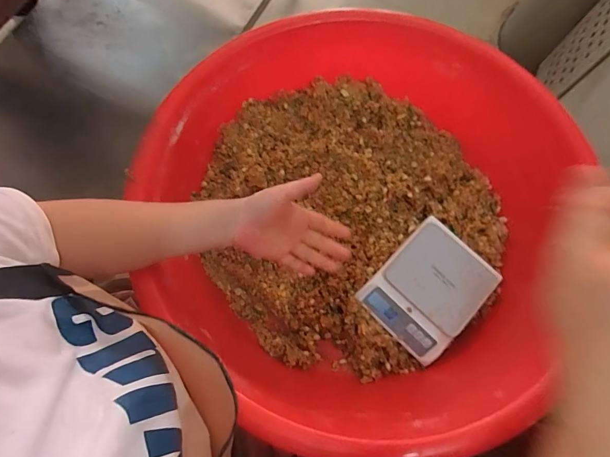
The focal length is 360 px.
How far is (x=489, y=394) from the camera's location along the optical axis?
44.6 cm

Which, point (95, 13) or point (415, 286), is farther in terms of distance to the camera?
point (95, 13)

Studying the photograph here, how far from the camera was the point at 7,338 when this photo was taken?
0.211 metres

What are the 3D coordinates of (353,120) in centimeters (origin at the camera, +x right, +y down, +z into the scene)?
(8.2, -18.7, 63.1)

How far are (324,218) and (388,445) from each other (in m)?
0.275

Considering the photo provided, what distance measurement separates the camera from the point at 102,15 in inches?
47.57

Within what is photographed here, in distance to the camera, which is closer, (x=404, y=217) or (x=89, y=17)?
(x=404, y=217)

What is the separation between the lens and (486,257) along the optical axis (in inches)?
23.90

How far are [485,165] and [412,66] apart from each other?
9.23 inches

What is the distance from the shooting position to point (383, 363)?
0.589m

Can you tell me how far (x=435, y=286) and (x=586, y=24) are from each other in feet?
2.753

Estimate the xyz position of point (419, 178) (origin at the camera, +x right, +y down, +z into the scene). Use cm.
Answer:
(19.1, -8.4, 61.8)

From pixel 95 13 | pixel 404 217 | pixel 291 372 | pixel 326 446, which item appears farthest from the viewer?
pixel 95 13

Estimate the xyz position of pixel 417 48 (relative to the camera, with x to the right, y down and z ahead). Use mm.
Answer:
(180, -290, 593)

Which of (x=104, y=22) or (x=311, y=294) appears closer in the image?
(x=311, y=294)

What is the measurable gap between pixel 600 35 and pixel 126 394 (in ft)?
3.694

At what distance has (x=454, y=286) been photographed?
571 millimetres

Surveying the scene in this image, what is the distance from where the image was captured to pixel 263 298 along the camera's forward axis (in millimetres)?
599

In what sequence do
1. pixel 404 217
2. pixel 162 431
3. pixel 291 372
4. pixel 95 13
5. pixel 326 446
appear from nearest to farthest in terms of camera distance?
pixel 162 431
pixel 326 446
pixel 291 372
pixel 404 217
pixel 95 13

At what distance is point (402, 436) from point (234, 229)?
0.985ft

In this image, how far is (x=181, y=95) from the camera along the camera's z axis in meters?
0.513

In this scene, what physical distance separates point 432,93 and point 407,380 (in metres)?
0.482

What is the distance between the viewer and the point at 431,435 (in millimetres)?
407
